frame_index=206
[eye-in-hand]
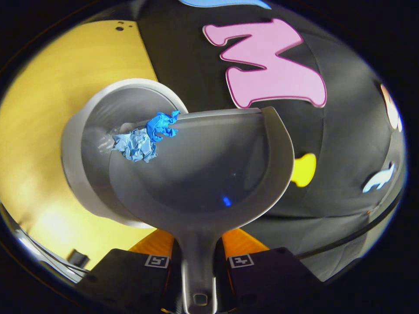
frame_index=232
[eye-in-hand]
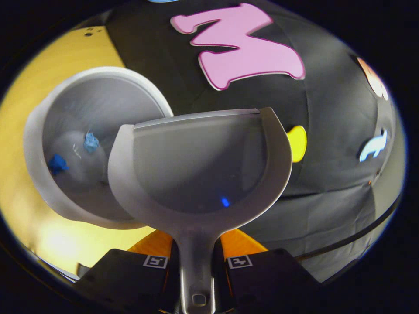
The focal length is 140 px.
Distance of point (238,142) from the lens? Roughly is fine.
17 cm
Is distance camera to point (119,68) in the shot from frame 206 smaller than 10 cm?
No
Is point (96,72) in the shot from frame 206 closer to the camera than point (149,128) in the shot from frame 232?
No
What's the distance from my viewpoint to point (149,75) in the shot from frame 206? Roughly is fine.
45 cm
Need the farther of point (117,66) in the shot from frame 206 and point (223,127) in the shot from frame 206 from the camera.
Point (117,66) in the shot from frame 206
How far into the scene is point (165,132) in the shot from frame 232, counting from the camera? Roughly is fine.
17 cm
